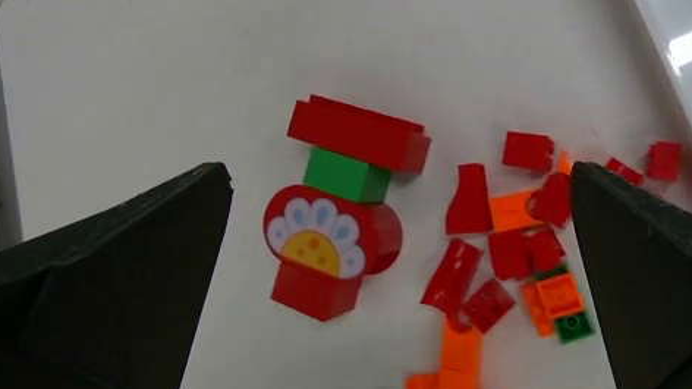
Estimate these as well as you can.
[request] To list the green lego brick located at (356, 181) after the tiny green lego located at (575, 328) when naming things across the image from one edge to the other, which edge, left or right, do you begin at?
[reply] right
[request] If the gripper were directly over the green lego brick located at (356, 181) but should be over the tiny green lego located at (575, 328), which way should it shift to correct the error, right or left?
[reply] right
